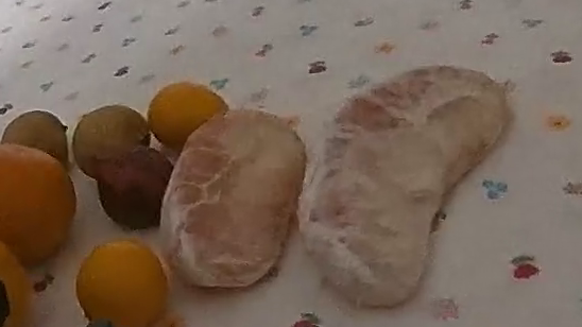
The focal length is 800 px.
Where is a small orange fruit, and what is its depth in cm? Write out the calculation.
Pixel: (118, 286)
Edges: (80, 266), (166, 303)
Size in pixels = sqrt((166 - 80)**2 + (303 - 266)**2) = 94 px
True size ~ 2.5 cm
Distance = focal length * true size / size in pixels = 800 * 2.5 / 94 = 21.3 cm
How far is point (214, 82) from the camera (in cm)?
29.9
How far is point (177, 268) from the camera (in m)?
0.21
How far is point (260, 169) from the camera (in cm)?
22.8
